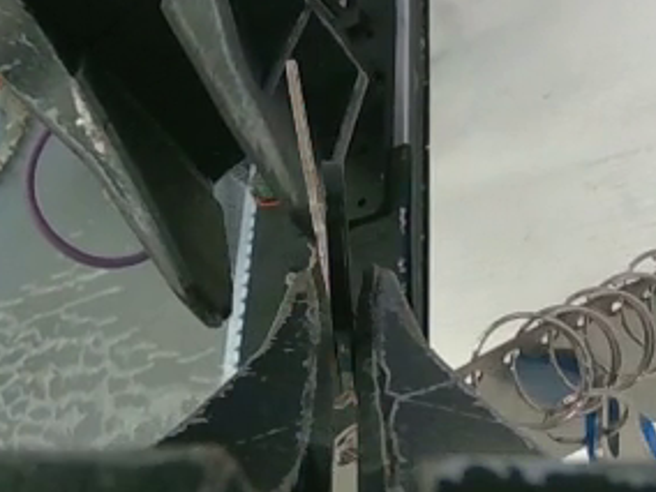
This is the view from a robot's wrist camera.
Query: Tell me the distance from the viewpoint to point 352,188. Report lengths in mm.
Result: 557 mm
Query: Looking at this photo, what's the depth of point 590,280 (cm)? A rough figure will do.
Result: 45 cm
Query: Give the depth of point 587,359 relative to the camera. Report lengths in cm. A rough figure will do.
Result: 43 cm
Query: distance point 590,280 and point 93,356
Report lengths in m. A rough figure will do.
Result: 0.35 m
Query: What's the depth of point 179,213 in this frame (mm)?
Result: 193 mm
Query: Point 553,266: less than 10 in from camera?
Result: no
